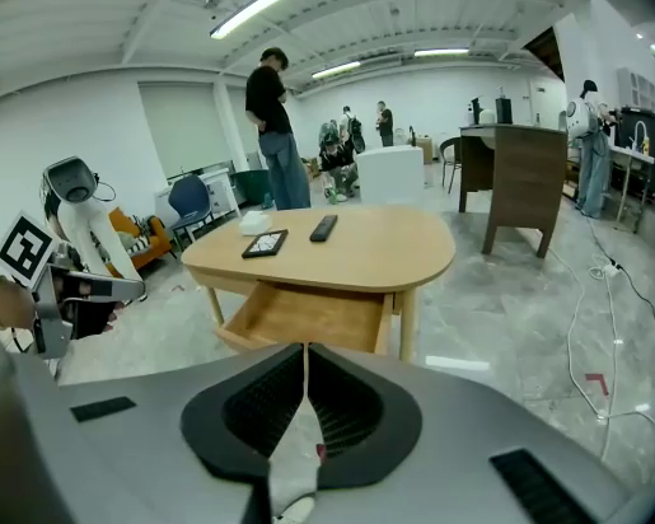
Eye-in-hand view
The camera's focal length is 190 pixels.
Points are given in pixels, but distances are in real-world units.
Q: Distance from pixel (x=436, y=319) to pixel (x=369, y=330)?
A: 0.55 m.
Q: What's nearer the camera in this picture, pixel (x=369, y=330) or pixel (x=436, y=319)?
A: Pixel (x=369, y=330).
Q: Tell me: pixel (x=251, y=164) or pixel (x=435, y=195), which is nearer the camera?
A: Pixel (x=435, y=195).
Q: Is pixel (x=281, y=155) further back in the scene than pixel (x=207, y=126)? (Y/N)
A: N.
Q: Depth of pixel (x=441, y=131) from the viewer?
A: 4.15 m.
